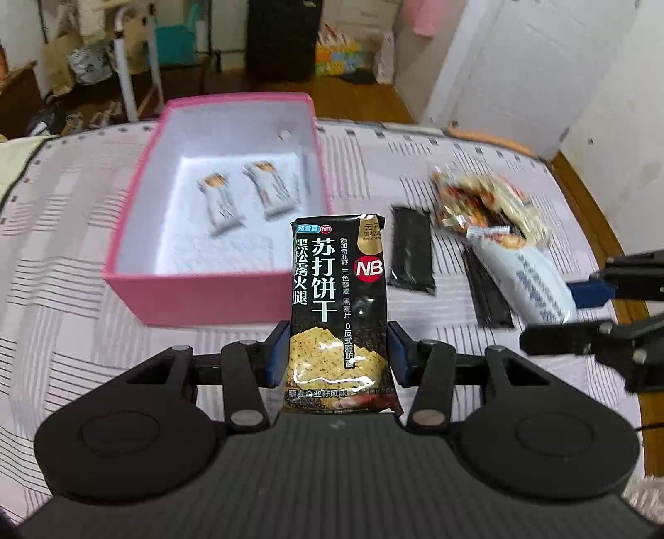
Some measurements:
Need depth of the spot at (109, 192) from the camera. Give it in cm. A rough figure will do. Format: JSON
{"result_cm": 37}
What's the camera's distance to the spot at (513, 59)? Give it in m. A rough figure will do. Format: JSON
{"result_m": 1.04}
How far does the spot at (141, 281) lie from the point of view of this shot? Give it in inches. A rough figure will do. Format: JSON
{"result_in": 8}
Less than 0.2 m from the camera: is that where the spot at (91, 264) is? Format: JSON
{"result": false}
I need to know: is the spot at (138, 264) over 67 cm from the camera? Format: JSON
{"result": false}
